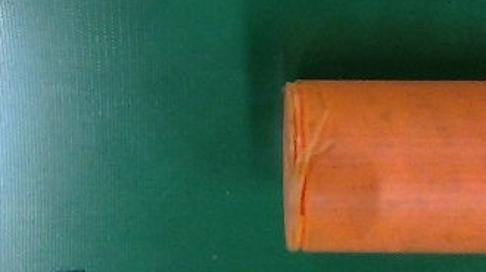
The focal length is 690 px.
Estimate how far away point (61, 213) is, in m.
0.210
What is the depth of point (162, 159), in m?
0.206
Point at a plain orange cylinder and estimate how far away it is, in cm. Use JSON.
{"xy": [401, 165], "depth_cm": 17.0}
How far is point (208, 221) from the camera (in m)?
0.210
